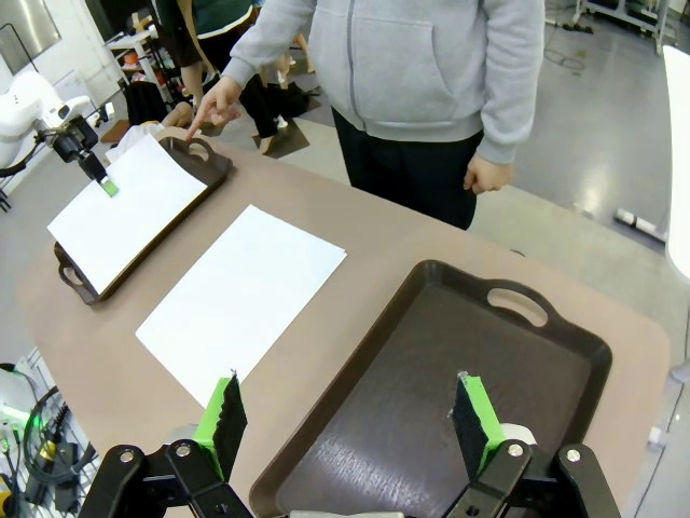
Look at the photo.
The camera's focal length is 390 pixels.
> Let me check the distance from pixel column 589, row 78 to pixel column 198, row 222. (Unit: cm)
It comes to 289.7cm.
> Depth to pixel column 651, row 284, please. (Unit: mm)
It's roughly 1337mm from the lens.
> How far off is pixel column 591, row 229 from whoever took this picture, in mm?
The camera is 1539mm from pixel column 591, row 229.
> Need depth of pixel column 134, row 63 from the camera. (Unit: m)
It's about 2.491m away.
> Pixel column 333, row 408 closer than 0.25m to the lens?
nope
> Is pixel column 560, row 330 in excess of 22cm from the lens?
yep
